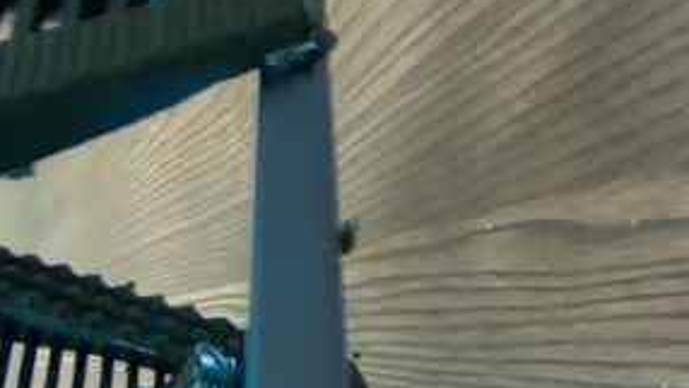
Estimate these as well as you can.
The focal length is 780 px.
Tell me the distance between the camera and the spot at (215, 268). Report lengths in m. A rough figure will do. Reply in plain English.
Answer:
0.44 metres from the camera.
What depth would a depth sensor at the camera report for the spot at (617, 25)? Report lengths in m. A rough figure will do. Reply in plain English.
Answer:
About 0.23 metres.
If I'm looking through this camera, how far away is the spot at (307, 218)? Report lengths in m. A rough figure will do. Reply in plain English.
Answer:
Close to 0.07 metres.
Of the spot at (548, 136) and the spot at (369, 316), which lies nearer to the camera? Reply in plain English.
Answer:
The spot at (548, 136) is closer to the camera.
